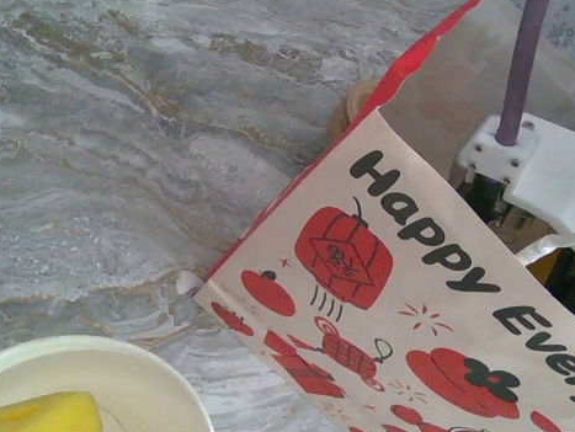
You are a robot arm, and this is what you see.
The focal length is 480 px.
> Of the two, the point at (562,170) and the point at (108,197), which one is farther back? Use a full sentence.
Measured from the camera, the farther of the point at (562,170) and the point at (108,197) is the point at (108,197).
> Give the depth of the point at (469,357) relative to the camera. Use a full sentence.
Along the camera's viewing axis, the point at (469,357) is 198 millimeters out.
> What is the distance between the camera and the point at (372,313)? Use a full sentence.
The camera is separated from the point at (372,313) by 225 millimeters.
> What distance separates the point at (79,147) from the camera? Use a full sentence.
Relative to the camera, the point at (79,147) sits at a depth of 382 millimeters.
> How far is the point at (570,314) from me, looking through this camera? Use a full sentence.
The estimated depth of the point at (570,314) from the camera is 152 millimeters.
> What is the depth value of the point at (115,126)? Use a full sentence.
The point at (115,126) sits 401 millimeters from the camera.
